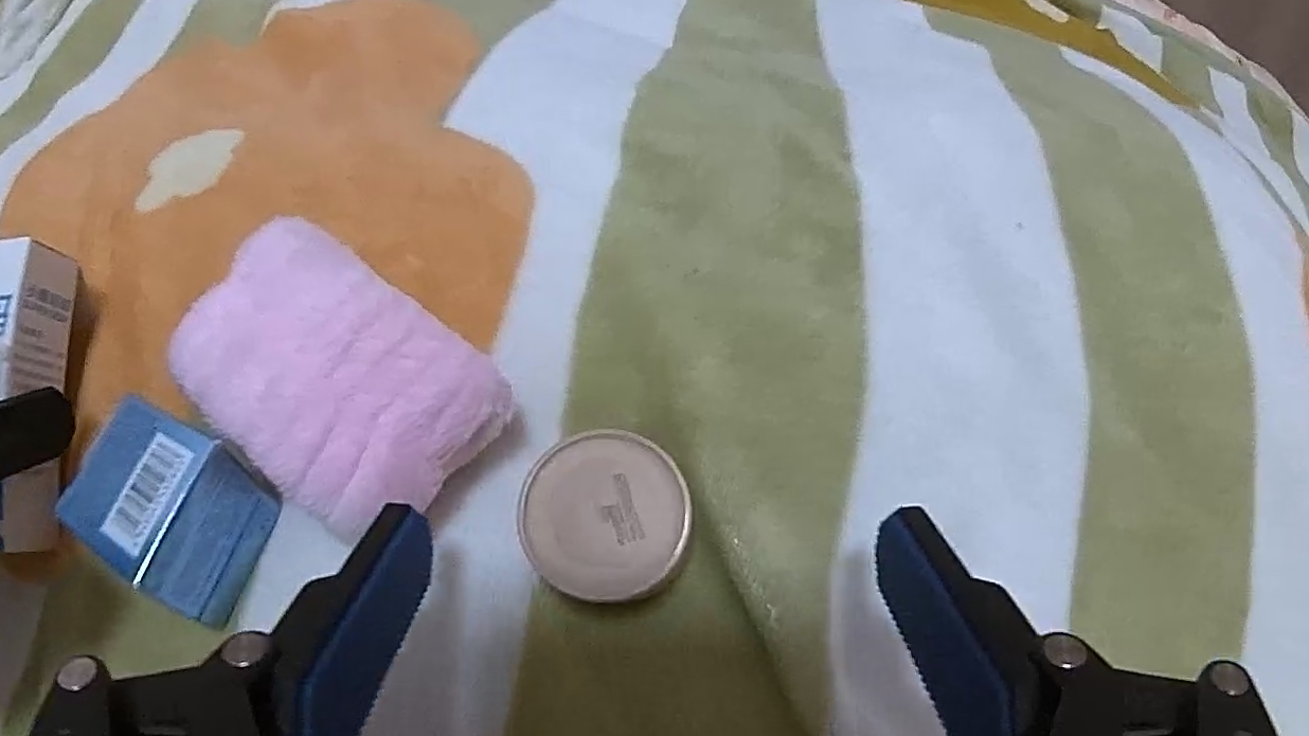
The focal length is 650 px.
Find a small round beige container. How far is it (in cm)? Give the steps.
Position in the image: (604, 501)
Edges: (604, 430), (604, 603)
Size in pixels = 603 - 430 = 173 px
Physical size ≈ 3.4 cm
Distance from the camera = focal length × physical size / size in pixels = 650 × 3.4 / 173 = 12.8 cm
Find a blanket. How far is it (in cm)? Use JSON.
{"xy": [857, 210], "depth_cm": 17.4}
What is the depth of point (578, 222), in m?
0.173
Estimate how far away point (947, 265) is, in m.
0.163
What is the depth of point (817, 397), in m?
0.148
